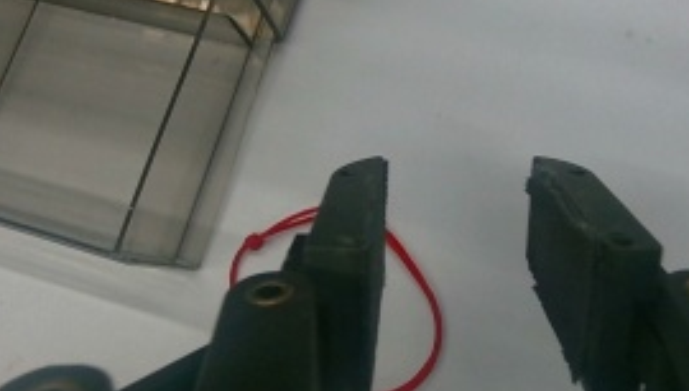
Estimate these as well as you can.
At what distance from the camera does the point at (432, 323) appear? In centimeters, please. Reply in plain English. The camera depth at the point at (432, 323) is 14.0 centimetres.
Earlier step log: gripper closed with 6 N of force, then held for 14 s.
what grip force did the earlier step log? The earlier step logged a grip force of 6 N.
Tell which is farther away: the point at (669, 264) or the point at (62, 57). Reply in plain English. For the point at (669, 264) versus the point at (62, 57), the deeper object is the point at (62, 57).
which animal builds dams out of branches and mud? The beaver
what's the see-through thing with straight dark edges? A clear plastic container
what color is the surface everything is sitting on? White
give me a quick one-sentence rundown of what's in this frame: A dark two-jaw gripper is open above a white surface, with a thin red cord loop partly behind the left jaw and a clear plastic container at the upper left.
